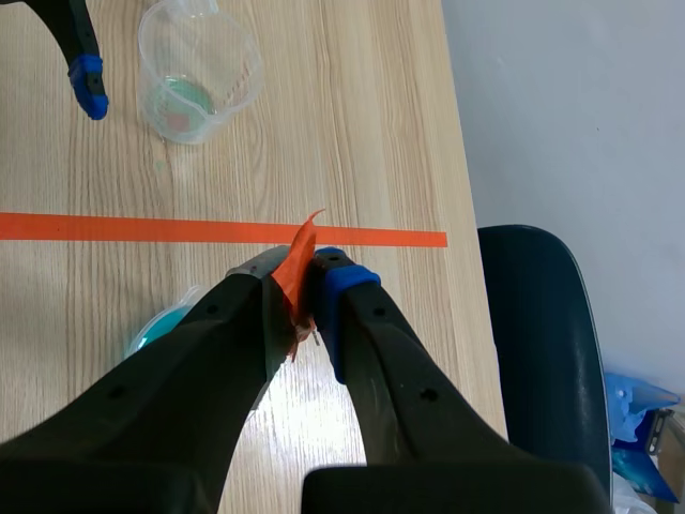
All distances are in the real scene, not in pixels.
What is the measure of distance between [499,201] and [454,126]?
717mm

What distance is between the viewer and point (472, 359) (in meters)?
0.546

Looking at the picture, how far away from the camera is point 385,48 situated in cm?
55.4

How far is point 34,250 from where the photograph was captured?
12.22 inches

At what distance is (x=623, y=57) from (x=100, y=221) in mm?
927

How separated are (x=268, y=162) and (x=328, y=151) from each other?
0.077 metres

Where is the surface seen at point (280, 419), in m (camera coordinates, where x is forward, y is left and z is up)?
(0.393, 0.064, -0.155)

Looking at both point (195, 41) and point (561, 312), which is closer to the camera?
point (195, 41)

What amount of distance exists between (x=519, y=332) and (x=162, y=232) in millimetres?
480

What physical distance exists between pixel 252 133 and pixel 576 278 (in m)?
0.458

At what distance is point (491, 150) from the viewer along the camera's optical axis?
1.113 meters

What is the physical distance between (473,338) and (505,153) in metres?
0.706

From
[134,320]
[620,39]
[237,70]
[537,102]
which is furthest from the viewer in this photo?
[537,102]

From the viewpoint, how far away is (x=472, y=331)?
0.555 meters

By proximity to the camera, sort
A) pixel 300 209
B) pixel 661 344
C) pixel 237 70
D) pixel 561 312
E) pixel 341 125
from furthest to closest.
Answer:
pixel 661 344
pixel 561 312
pixel 341 125
pixel 300 209
pixel 237 70

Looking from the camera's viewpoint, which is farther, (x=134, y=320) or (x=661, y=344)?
(x=661, y=344)

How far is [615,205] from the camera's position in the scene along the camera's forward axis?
1075 millimetres

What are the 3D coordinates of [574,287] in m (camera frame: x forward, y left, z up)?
(0.564, -0.305, -0.045)

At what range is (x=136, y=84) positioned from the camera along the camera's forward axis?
0.370 meters

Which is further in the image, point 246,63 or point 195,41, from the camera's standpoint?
point 195,41

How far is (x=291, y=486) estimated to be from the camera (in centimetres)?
38.9

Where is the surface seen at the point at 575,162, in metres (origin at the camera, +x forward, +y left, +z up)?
(1.025, -0.557, 0.228)

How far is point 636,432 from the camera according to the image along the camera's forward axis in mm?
1874
